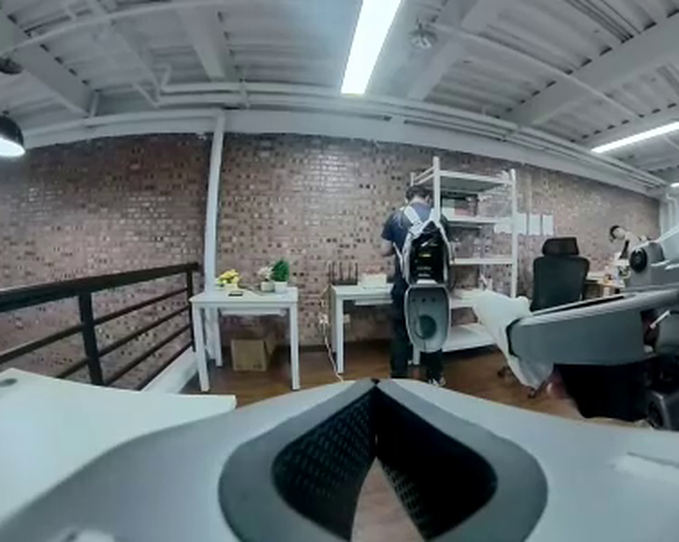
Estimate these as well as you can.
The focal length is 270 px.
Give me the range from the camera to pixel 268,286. It's 2.375m away.
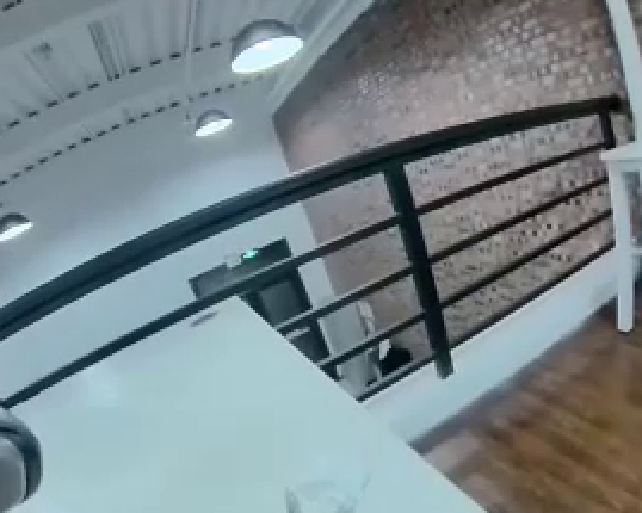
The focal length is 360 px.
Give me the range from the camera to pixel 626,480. It's 0.716m away.
